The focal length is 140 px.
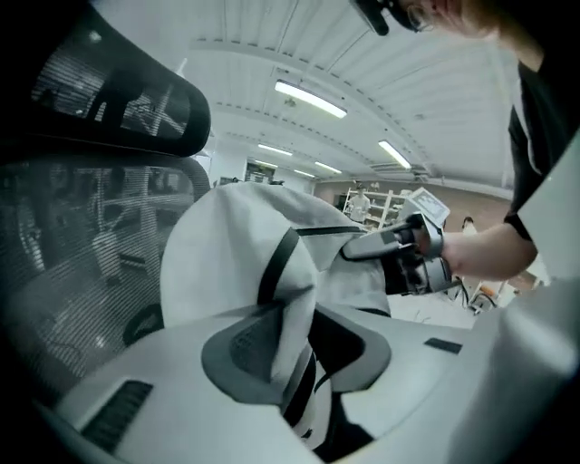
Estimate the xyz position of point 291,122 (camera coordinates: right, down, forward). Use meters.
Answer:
(-0.012, -2.869, 2.988)

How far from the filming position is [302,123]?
2933 millimetres

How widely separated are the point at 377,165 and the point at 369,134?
5.153ft

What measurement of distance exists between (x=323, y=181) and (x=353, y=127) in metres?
2.763

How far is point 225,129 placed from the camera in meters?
3.585

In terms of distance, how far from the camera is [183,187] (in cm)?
25.1

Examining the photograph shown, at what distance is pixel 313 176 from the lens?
5.071 metres

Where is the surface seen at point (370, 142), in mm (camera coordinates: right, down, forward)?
(1984, -2295, 2819)

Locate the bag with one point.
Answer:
[236,263]

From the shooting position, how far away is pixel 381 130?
2178 mm

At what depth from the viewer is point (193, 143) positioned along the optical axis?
214 mm

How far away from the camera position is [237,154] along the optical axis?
16.447ft

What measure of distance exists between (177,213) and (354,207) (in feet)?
10.485

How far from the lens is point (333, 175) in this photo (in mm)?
5056

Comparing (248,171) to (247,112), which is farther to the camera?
(248,171)

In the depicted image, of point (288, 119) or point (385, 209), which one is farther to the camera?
point (385, 209)

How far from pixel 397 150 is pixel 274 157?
411.0cm

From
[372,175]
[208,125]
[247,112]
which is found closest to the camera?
[208,125]
